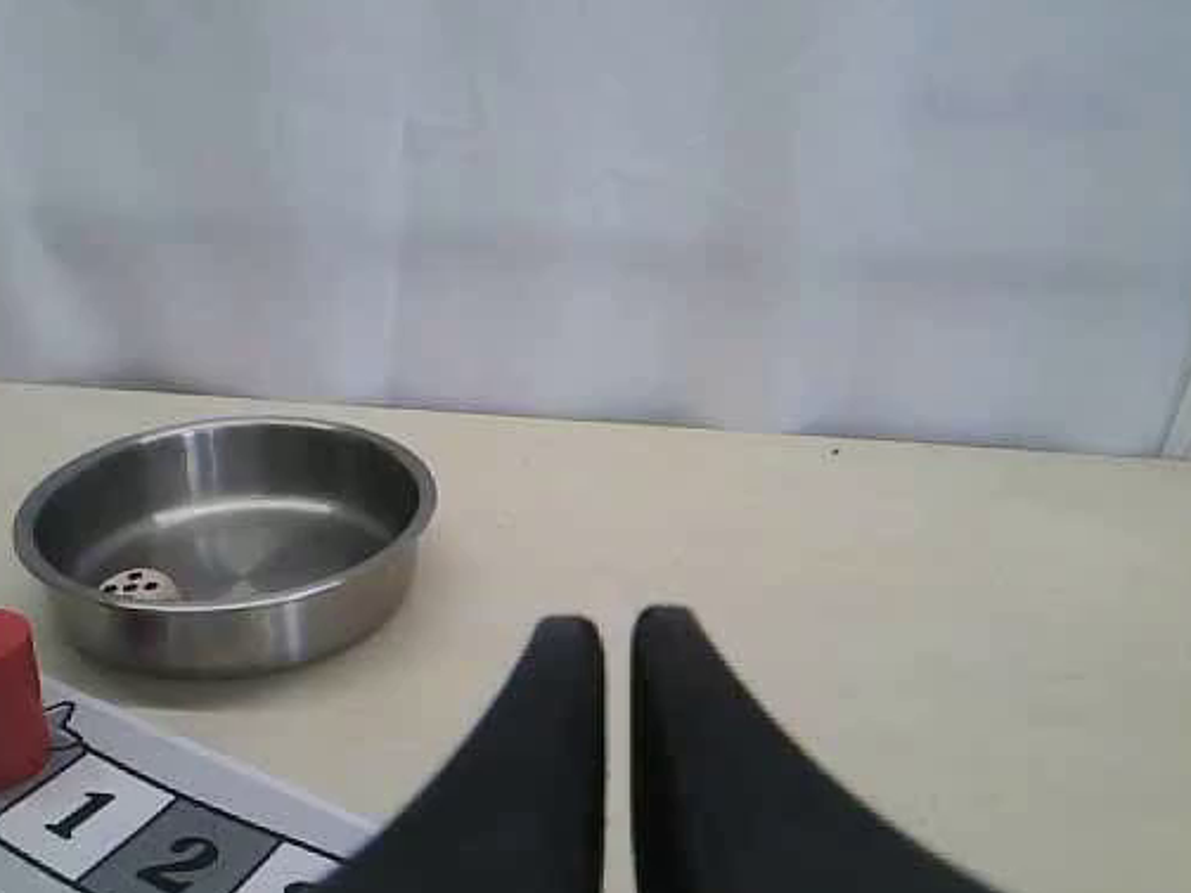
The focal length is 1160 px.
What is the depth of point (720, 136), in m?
0.648
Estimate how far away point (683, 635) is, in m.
0.109
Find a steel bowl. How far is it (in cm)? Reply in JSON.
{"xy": [266, 531], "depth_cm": 58.1}
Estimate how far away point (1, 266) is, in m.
0.716
